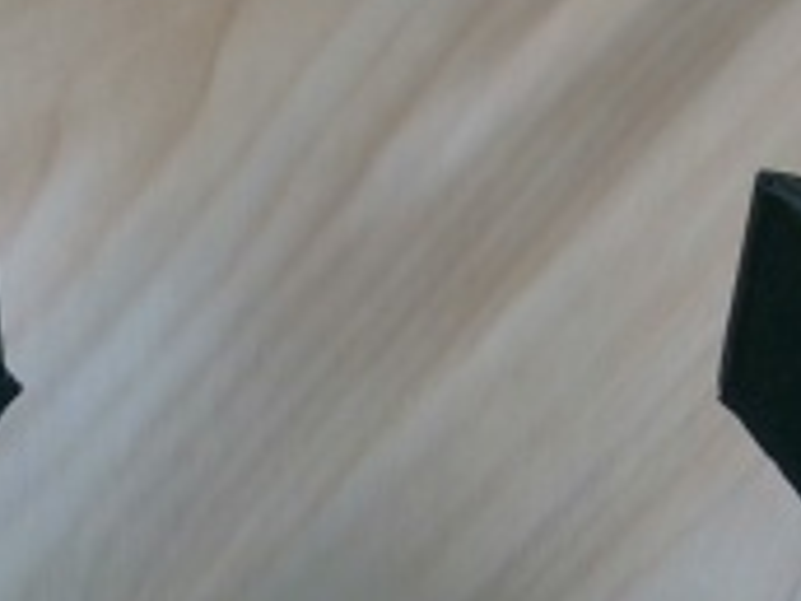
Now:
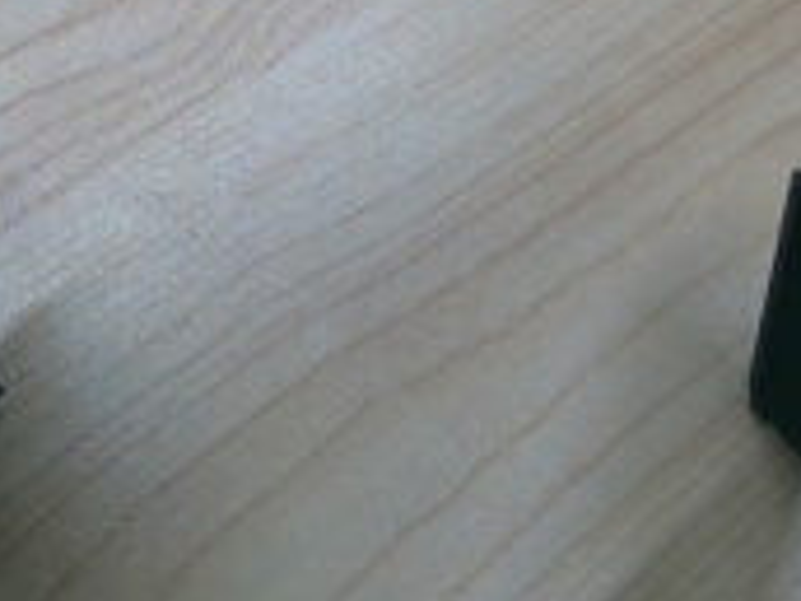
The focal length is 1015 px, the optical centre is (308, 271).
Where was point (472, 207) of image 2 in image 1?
out of view
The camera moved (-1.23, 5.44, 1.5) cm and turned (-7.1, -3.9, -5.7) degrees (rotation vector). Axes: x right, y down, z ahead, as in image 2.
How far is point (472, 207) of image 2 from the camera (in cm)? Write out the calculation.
In image 1: out of view, so can't triangulate
Estimated depth ≈ 11.5 cm
